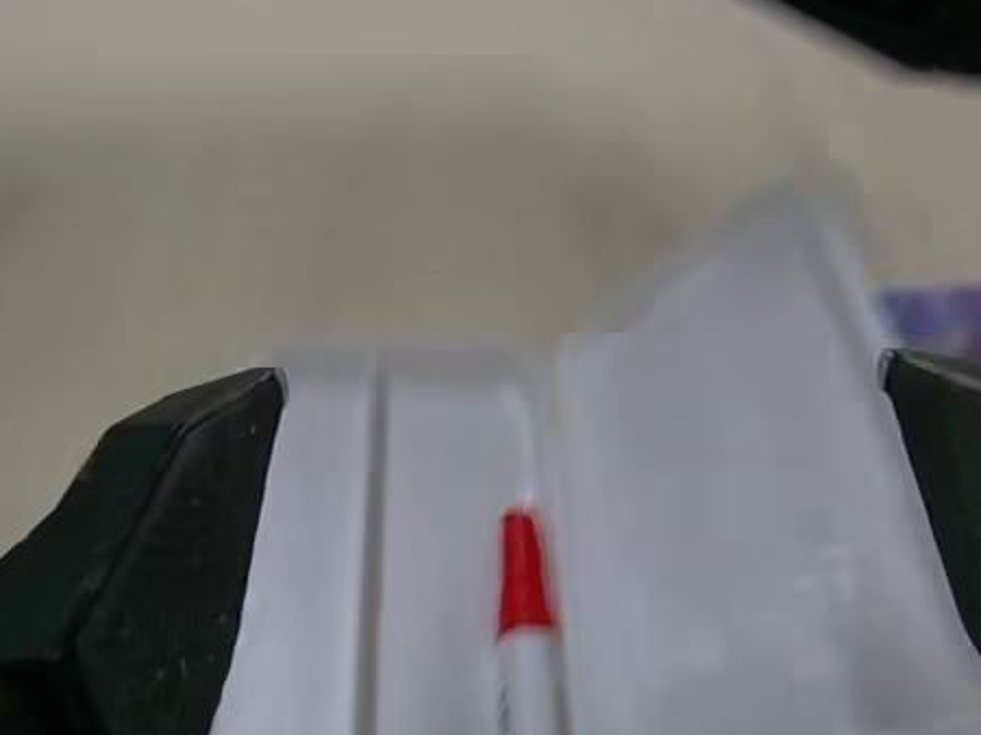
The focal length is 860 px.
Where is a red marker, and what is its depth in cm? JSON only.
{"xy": [527, 651], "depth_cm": 20.5}
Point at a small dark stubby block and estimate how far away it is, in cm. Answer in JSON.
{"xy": [64, 694], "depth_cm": 5.6}
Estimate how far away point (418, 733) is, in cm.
19.6
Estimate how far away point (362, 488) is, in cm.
23.6
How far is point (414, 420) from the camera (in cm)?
25.3
